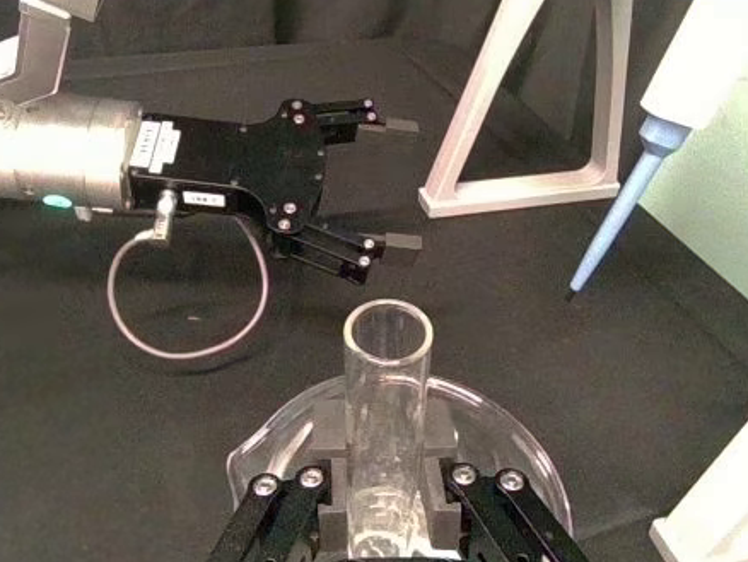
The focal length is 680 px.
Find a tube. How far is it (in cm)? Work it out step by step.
Pixel: (386, 333)
Edges: (345, 428), (422, 428)
Apparent span = 422 − 345 = 77 px
Real span ≈ 1.6 cm
Distance from the camera = focal length × real span / apparent span = 680 × 1.6 / 77 = 14.1 cm
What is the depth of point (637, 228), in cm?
51.6
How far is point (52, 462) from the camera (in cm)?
32.8
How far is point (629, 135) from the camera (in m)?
0.802
